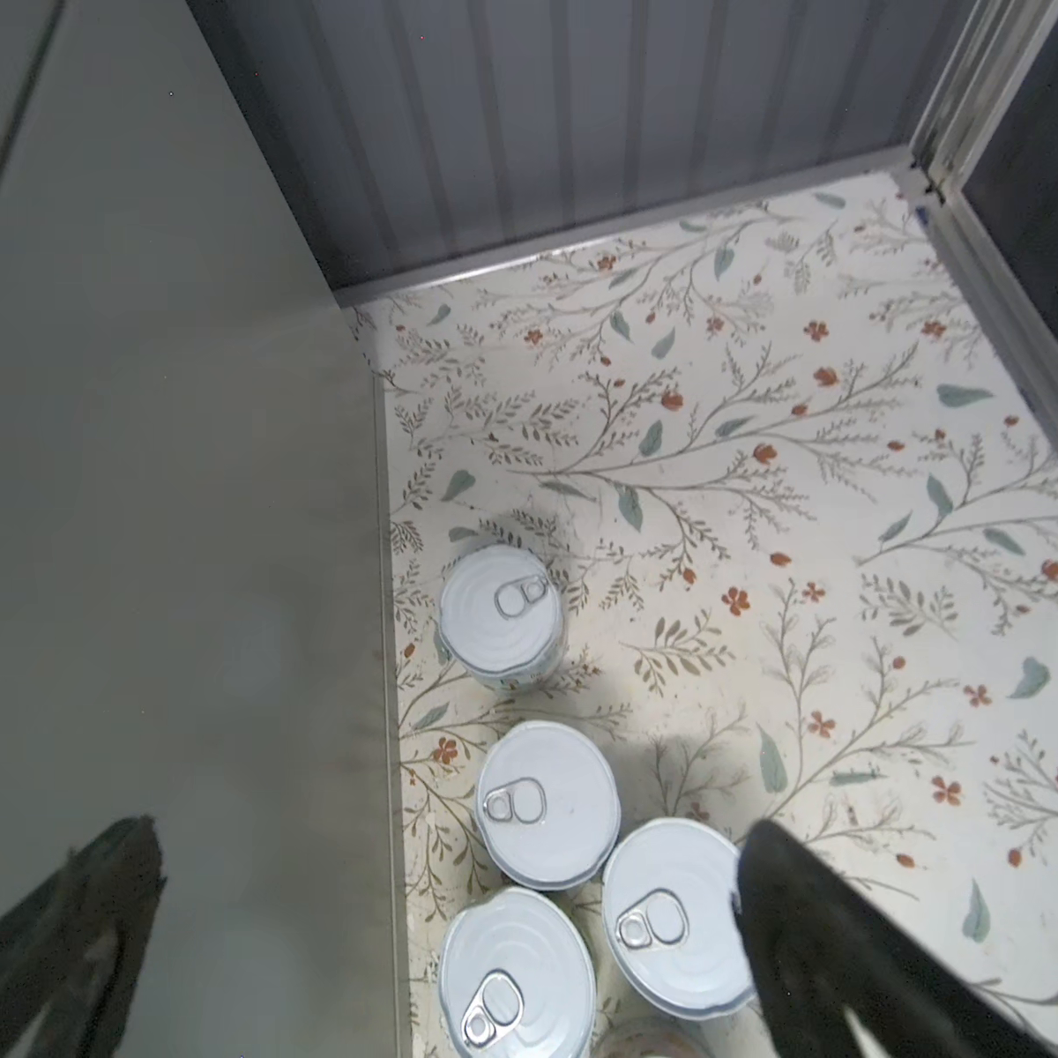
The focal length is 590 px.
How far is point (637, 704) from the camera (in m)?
0.374
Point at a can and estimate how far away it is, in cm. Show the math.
Location: (545, 809)
Endpoints: (474, 805), (620, 805)
Span in the image = 620 − 474 = 146 px
Actual span ≈ 7.5 cm
Distance = focal length × actual span / span in the image = 590 × 7.5 / 146 = 30.3 cm
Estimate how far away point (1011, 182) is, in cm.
46.6
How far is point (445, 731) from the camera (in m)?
0.395
